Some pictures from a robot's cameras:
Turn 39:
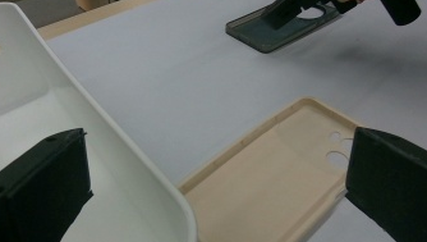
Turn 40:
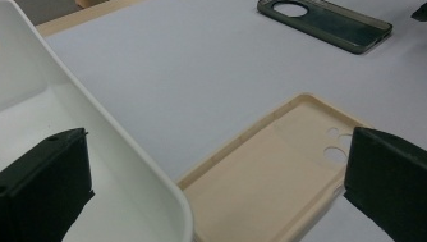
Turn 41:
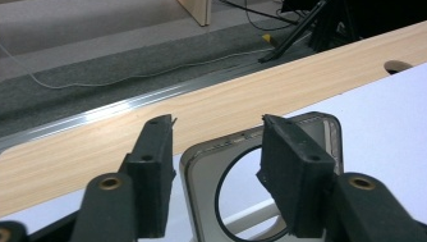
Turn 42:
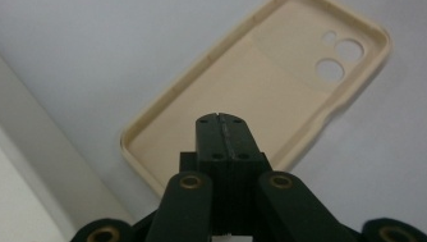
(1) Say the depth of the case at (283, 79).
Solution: 18.2 cm
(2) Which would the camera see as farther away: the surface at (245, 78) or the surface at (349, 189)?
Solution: The surface at (245, 78)
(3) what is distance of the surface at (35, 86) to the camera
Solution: 18.3 cm
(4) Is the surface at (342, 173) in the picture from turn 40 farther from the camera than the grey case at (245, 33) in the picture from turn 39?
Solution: No
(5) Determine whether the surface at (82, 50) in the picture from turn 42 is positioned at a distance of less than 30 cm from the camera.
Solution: Yes
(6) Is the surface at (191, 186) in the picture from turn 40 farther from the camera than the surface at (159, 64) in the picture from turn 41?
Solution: No
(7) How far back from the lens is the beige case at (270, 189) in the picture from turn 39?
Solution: 21.3 cm
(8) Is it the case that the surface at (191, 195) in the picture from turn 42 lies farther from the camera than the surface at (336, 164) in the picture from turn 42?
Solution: No
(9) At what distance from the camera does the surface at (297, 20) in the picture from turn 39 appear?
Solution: 39.6 cm
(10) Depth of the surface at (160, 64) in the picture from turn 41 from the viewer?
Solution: 145.1 cm
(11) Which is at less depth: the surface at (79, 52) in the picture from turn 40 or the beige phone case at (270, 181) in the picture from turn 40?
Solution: The beige phone case at (270, 181) in the picture from turn 40
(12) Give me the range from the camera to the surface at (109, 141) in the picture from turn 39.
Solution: 15.6 cm
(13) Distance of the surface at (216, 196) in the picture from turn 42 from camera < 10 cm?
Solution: Yes
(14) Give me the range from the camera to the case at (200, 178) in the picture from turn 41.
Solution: 11.8 cm
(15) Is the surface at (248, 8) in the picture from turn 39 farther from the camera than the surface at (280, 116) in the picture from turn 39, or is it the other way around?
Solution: The surface at (248, 8) in the picture from turn 39
